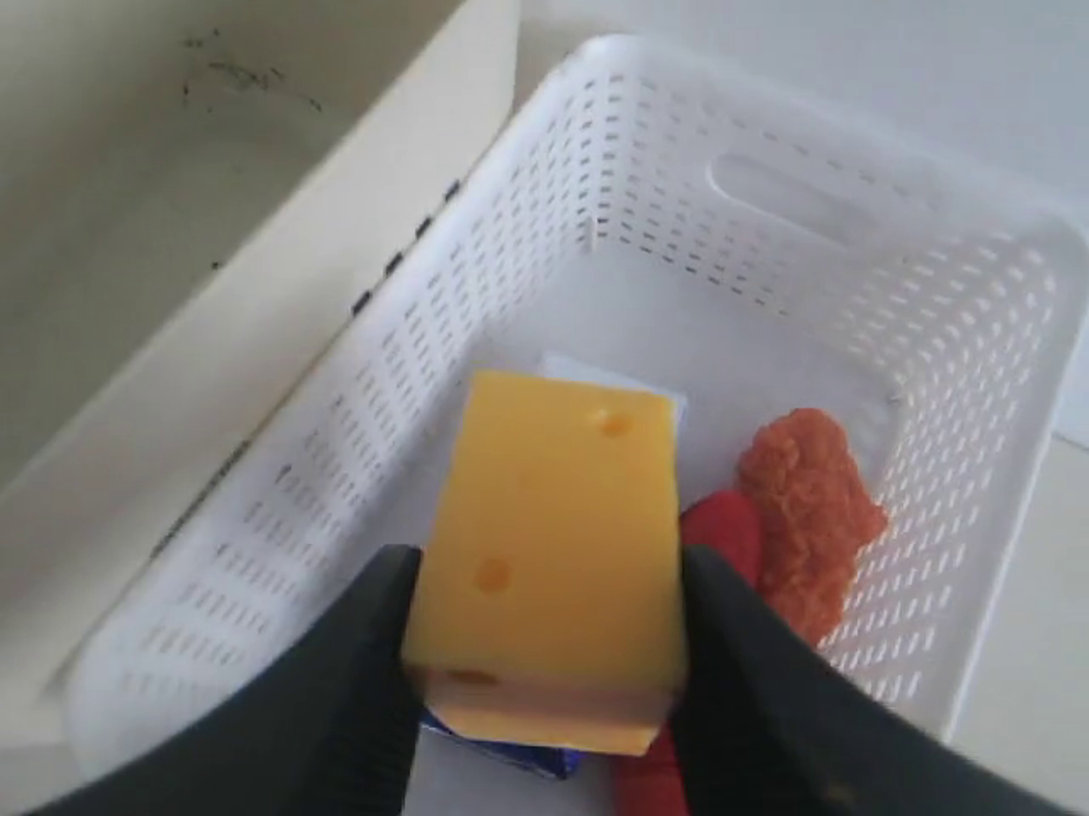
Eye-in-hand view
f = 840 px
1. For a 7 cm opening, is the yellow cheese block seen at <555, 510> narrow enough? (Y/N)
Y
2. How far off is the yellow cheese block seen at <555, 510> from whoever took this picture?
Its depth is about 111 mm.
